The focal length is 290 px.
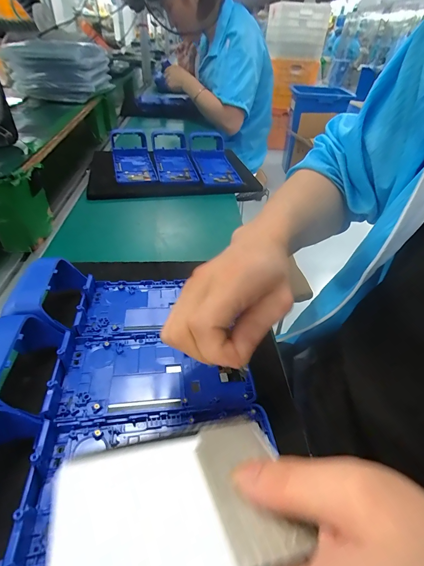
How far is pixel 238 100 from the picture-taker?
915 mm

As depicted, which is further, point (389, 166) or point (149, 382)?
point (389, 166)

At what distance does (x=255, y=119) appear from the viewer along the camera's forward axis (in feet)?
3.49

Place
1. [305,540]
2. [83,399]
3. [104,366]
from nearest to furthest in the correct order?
1. [305,540]
2. [83,399]
3. [104,366]

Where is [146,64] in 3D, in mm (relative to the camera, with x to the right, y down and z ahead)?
(-367, -1213, 1642)

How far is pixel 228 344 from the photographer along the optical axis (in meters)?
0.18

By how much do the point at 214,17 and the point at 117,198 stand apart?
2.634 feet

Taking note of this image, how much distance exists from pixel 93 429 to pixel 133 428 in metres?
0.03

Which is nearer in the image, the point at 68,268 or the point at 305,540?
the point at 305,540

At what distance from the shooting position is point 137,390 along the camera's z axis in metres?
0.25

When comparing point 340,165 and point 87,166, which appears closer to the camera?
point 340,165

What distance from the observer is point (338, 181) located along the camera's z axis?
33.3 centimetres

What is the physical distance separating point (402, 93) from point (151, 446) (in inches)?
13.29

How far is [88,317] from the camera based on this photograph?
1.004 feet

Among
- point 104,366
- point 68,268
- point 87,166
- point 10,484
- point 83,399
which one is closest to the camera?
point 10,484

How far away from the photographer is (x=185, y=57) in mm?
1038

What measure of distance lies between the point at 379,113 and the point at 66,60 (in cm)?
66.2

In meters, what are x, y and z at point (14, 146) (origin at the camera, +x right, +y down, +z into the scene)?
(-0.291, -0.202, 0.436)

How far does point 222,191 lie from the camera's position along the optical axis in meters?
0.60

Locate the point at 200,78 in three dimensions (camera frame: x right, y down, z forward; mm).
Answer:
(-38, -709, 1021)

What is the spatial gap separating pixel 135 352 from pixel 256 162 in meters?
1.13

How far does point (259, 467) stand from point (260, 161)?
1249 millimetres

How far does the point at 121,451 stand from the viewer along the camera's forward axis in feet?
0.56
